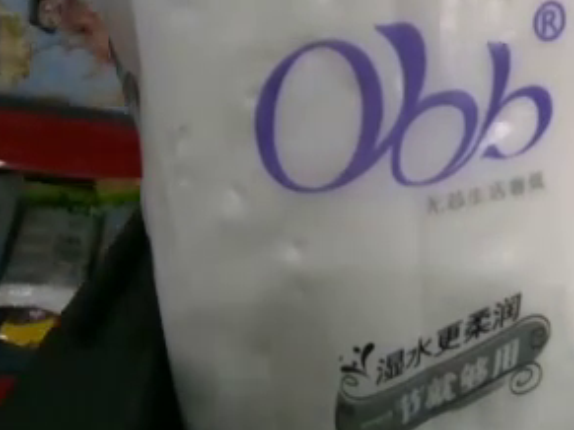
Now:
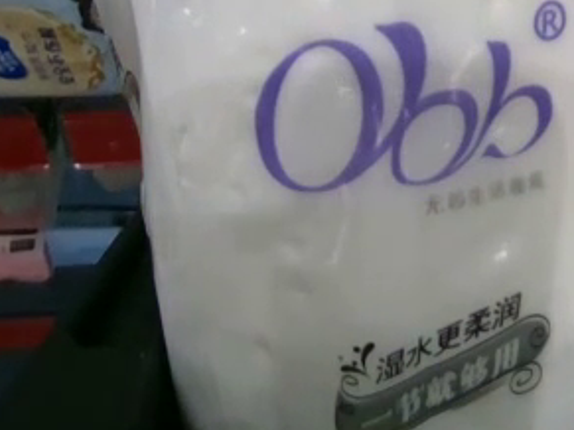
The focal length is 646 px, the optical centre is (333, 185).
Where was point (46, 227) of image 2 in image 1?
out of view
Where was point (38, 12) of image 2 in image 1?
out of view
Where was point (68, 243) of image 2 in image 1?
out of view
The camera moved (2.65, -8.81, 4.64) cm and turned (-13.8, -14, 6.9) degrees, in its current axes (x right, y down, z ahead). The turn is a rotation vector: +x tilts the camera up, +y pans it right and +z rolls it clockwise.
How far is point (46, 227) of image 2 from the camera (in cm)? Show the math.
In image 1: out of view, so can't triangulate
Depth ~ 74.7 cm
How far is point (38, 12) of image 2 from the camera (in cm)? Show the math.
In image 1: out of view, so can't triangulate
Depth ~ 31.7 cm
